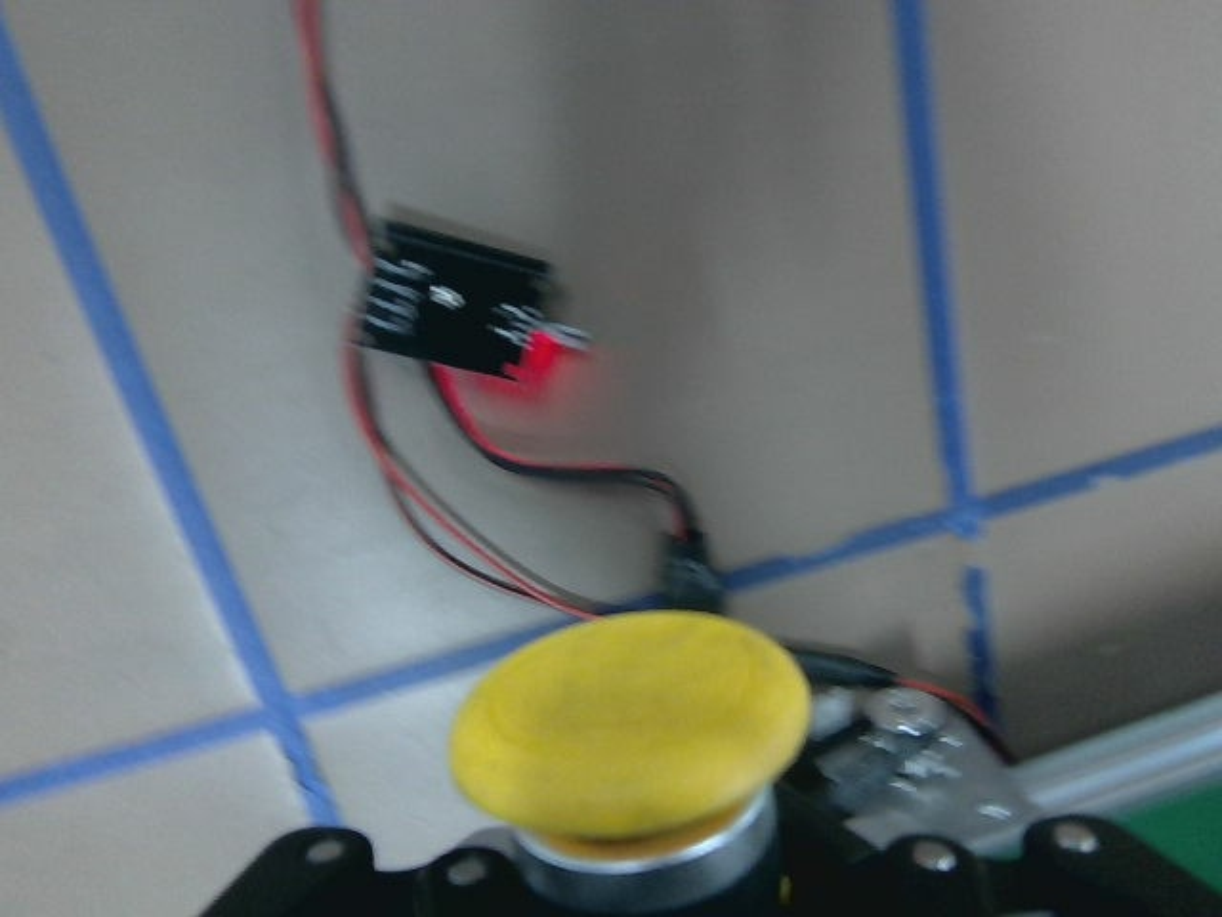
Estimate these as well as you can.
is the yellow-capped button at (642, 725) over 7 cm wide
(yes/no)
no
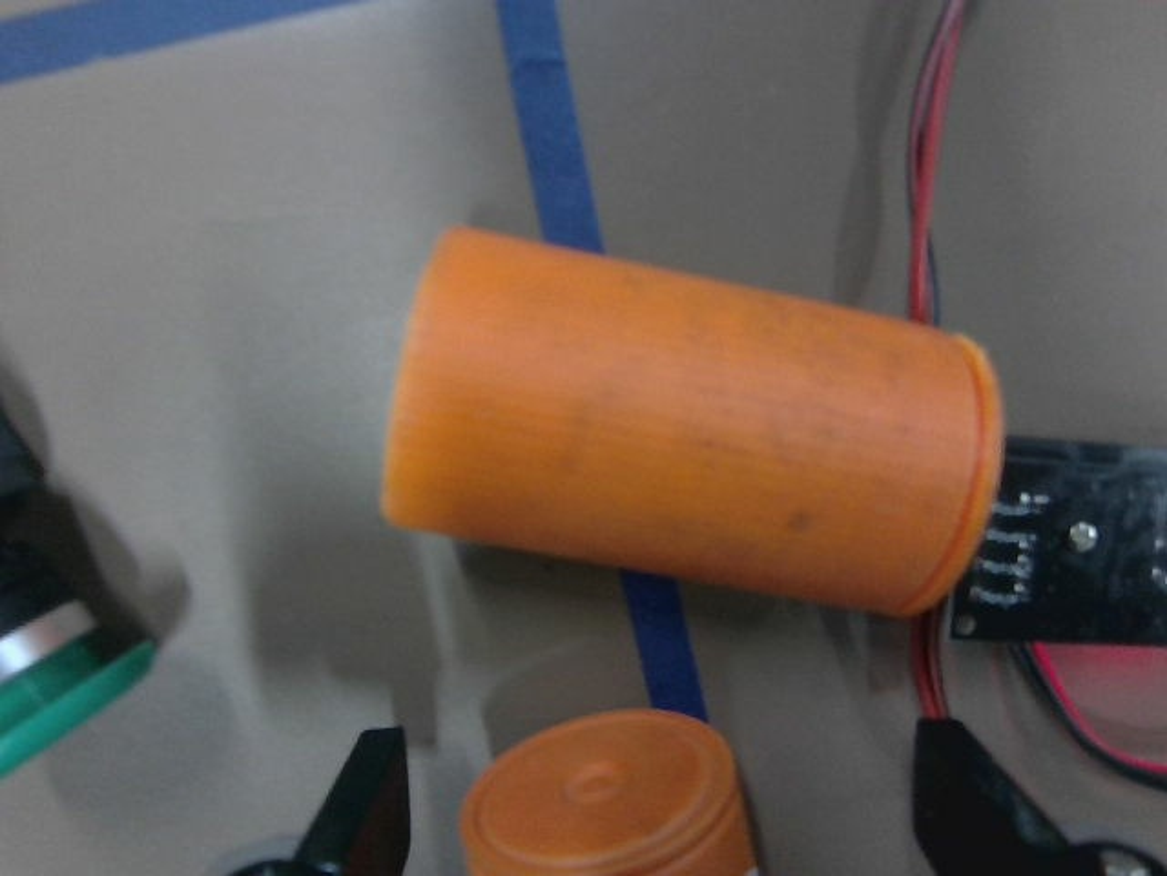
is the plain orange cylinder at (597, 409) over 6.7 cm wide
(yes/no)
no
